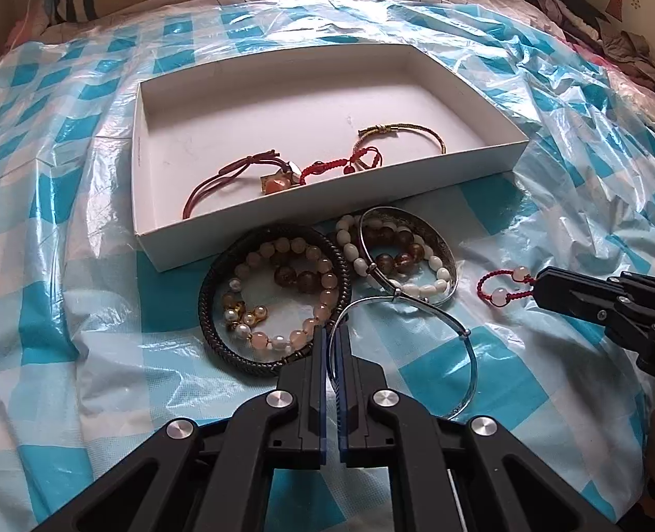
From where this photo was taken, how far away is the spot at (x=538, y=269)? (in centimeters) Round it. Answer: 18 cm.
What's the camera depth reading for the spot at (x=179, y=103)? (in centimeters) Round it. Answer: 24 cm.
Which of the spot at (x=503, y=135) and the spot at (x=588, y=351) is at the front, depth-wise? Answer: The spot at (x=588, y=351).
7.1 cm: is the spot at (x=558, y=286) farther than that from the camera? Answer: Yes.
If you stretched a string from the spot at (x=588, y=351) straight to the spot at (x=195, y=191), how long would it be? (in centimeters) Round it. Answer: 26 cm.
Estimate how far from the lens the spot at (x=195, y=191) is. (in centimeters) Round it. Answer: 19 cm.
Please tell me the depth of the spot at (x=94, y=69) as seen from the camera. (in centimeters) Round it. Answer: 32 cm.
